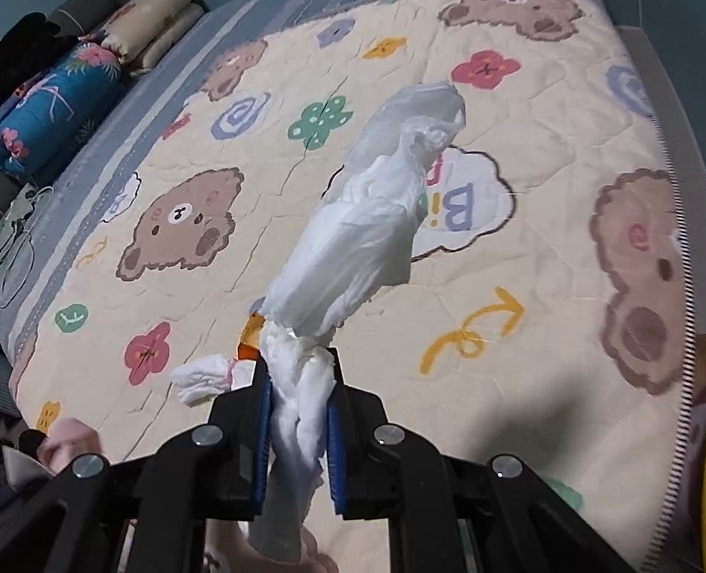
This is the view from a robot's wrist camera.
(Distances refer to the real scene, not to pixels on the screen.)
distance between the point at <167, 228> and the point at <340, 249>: 52.0 cm.
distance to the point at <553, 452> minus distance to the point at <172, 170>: -39.9 cm.
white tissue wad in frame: Yes.
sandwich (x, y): Can't see any sandwich.
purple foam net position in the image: Not in the image.
